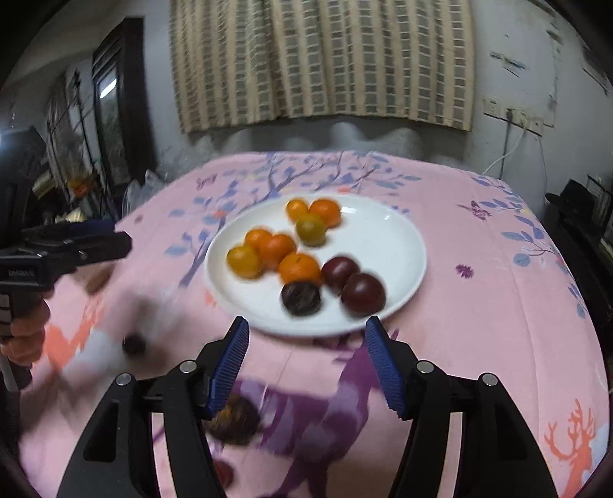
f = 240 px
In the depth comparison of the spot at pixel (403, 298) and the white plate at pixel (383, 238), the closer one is the spot at pixel (403, 298).
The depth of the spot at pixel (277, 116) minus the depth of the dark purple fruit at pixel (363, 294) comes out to 63.4 centimetres.
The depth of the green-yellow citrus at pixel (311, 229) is 29.0 centimetres.
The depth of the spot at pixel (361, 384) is 16.6 centimetres.
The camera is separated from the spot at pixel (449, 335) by 18.5 centimetres.
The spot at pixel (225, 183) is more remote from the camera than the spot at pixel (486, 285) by 28.0 centimetres.
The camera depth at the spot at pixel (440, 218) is 33.9 centimetres.
